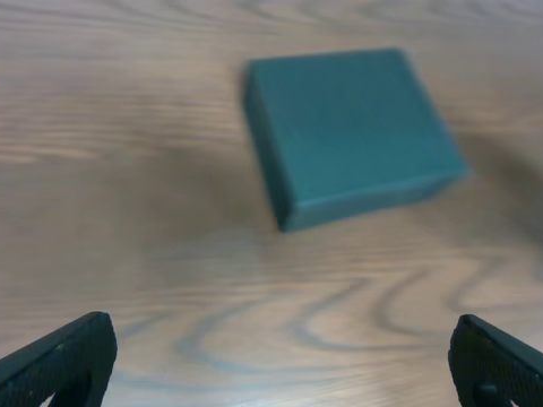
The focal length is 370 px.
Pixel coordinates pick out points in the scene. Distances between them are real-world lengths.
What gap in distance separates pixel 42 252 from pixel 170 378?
178 millimetres

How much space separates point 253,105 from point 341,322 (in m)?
0.26

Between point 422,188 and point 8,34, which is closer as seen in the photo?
point 422,188

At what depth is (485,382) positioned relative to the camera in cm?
7.9

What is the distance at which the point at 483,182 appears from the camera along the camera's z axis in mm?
503

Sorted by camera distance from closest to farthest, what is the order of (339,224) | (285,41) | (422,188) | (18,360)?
(18,360) → (422,188) → (339,224) → (285,41)

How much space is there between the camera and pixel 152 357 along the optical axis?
1.152ft

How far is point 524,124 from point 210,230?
509mm

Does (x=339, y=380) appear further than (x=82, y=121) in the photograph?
No

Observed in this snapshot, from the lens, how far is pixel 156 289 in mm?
376

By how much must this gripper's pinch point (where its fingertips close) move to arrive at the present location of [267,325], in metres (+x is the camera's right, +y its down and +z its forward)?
(-0.005, 0.092, 0.286)

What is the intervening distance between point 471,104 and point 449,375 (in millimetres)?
395

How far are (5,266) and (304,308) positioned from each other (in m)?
0.30

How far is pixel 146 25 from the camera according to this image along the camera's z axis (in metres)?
0.50

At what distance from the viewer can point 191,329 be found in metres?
0.37

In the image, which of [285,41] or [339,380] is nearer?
[339,380]

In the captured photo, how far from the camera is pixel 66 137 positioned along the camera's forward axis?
0.42 metres

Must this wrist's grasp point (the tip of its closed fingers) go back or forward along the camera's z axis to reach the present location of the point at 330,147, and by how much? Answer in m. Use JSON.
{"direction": "forward", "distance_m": 0.277}

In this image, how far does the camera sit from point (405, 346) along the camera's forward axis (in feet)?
1.30

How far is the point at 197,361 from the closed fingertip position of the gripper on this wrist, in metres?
0.30

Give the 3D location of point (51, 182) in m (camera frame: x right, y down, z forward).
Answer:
(-0.236, -0.022, 0.398)

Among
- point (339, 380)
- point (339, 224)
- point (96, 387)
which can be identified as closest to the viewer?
point (96, 387)

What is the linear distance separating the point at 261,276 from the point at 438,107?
37.0 cm

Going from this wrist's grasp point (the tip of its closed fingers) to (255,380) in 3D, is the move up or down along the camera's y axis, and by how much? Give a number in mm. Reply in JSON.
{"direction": "down", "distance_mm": 140}

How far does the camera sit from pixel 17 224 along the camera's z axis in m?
0.38

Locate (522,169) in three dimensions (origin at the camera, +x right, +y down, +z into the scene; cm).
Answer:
(36.6, -5.0, 52.5)

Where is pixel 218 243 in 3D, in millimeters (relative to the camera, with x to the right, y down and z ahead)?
(-57, 44, 405)
